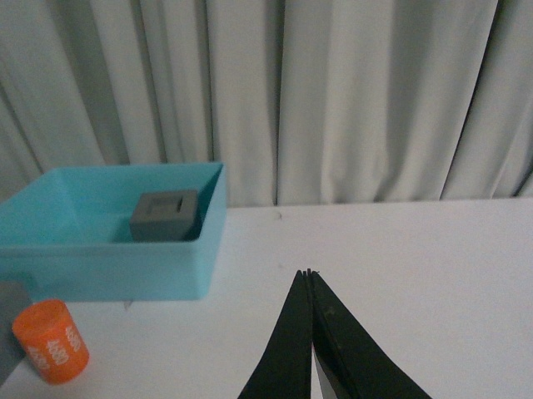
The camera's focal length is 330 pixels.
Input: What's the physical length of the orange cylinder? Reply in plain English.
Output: I'd say 0.091m.
